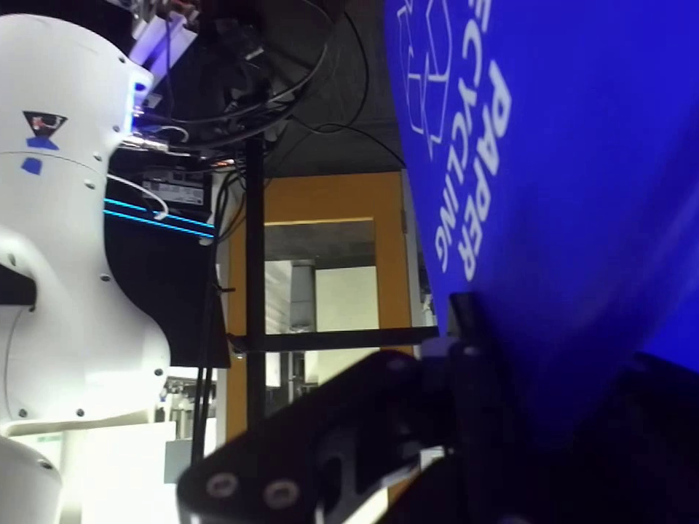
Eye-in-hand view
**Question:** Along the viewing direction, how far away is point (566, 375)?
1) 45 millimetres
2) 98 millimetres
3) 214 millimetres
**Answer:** 2

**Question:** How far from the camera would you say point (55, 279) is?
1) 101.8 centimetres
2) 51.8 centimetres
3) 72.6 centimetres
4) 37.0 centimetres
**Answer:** 2

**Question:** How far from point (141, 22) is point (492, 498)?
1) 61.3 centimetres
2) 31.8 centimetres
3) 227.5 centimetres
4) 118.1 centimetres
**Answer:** 1

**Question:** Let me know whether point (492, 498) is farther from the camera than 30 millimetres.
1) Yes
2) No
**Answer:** 1

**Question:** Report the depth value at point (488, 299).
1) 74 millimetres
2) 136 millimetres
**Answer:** 2

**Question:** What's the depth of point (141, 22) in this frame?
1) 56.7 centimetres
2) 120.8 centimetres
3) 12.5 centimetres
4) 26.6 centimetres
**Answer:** 1

